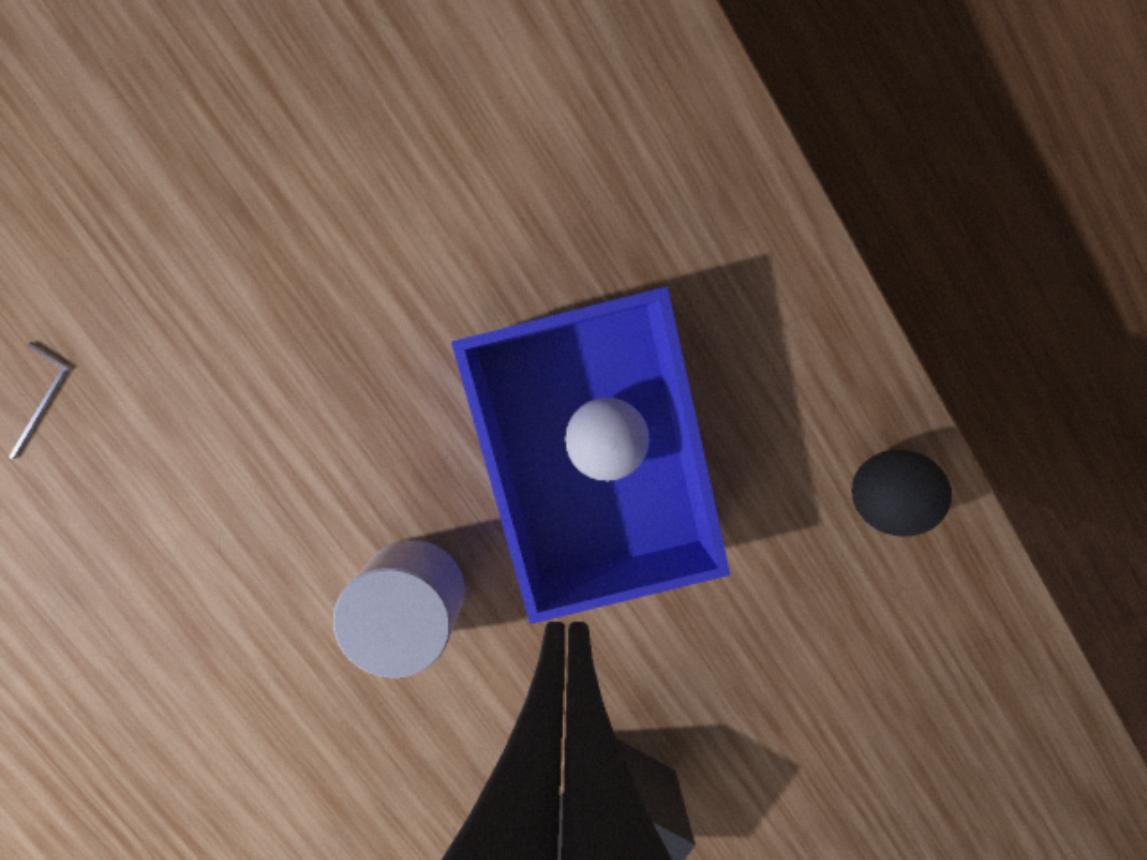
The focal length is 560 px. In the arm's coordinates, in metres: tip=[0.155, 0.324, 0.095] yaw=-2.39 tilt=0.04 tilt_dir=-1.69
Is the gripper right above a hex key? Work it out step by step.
Hex key: at (45, 400)
Going straight down, the gripper lands at: (563, 470)
Gap right in the picture ≈ -0.259 m
Gap up in the picture ≈ 0.037 m
Picture right, in the arm's axes = (cos(yaw), sin(yaw)) = (cos(-2.39), sin(-2.39)) = (-0.731, -0.683)
Picture up, in the arm's axes = (-sin(yaw), cos(yaw)) = (0.683, -0.731)
Move = gap right × picture right + gap up × picture up = -0.259 × (-0.731, -0.683) + 0.037 × (0.683, -0.731) = (0.215, 0.150) m
New position = tip + move = (0.155, 0.324) + (0.215, 0.150) = (0.370, 0.474) m
Distance to move = √(0.215² + 0.150²) = 0.262 m
Lined up (within 0.02 m)? 0.262 ≥ 0.02, so no
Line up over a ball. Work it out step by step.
Ball: at (606, 439)
Going straight down, the gripper lands at: (563, 470)
Gap right in the picture ≈ 0.018 m
Gap up in the picture ≈ 0.023 m
Picture right, in the arm's axes = (cos(yaw), sin(yaw)) = (cos(-2.39), sin(-2.39)) = (-0.731, -0.683)
Picture up, in the arm's axes = (-sin(yaw), cos(yaw)) = (0.683, -0.731)
Move = gap right × picture right + gap up × picture up = 0.018 × (-0.731, -0.683) + 0.023 × (0.683, -0.731) = (0.003, -0.029) m
New position = tip + move = (0.155, 0.324) + (0.003, -0.029) = (0.158, 0.295) m
Distance to move = √(0.003² + (-0.029)²) = 0.029 m
Lined up already (within 0.02 m)? 0.029 ≥ 0.02, so no
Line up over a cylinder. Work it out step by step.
Cylinder: at (400, 610)
Going straight down, the gripper lands at: (563, 470)
Gap right in the picture ≈ -0.076 m
Gap up in the picture ≈ -0.058 m
Picture right, in the arm's axes = (cos(yaw), sin(yaw)) = (cos(-2.39), sin(-2.39)) = (-0.731, -0.683)
Picture up, in the arm's axes = (-sin(yaw), cos(yaw)) = (0.683, -0.731)
Move = gap right × picture right + gap up × picture up = -0.076 × (-0.731, -0.683) + (-0.058) × (0.683, -0.731) = (0.016, 0.094) m
New position = tip + move = (0.155, 0.324) + (0.016, 0.094) = (0.171, 0.418) m
Distance to move = √(0.016² + 0.094²) = 0.095 m
Lined up already (within 0.02 m)? 0.095 ≥ 0.02, so no
